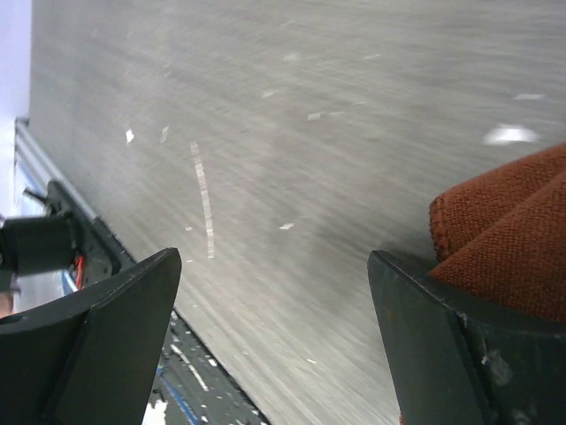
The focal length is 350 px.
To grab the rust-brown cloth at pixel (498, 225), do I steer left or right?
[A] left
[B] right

[B] right

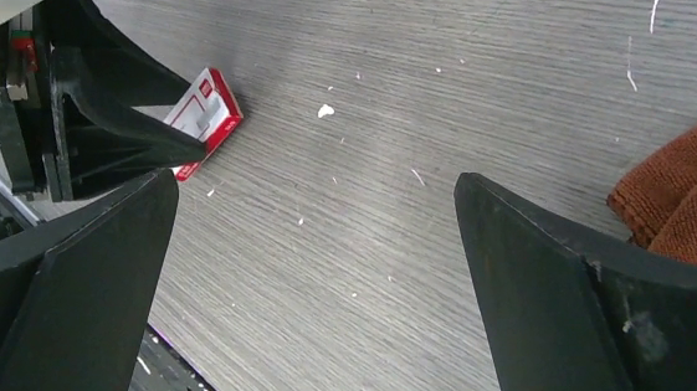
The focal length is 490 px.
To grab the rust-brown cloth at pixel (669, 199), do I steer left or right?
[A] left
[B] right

[B] right

